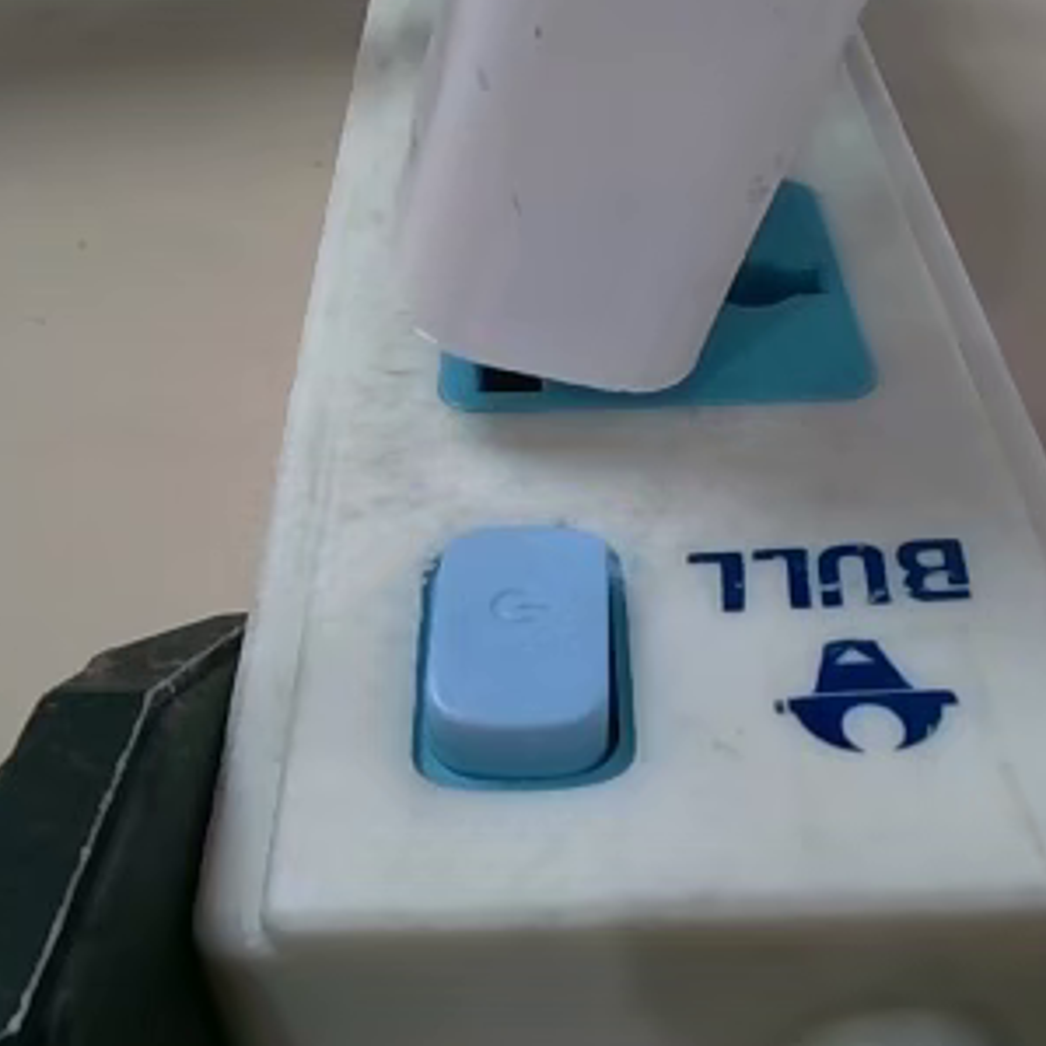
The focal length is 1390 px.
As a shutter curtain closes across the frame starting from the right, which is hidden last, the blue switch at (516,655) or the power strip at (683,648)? the blue switch
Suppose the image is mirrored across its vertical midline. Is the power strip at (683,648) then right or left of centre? left
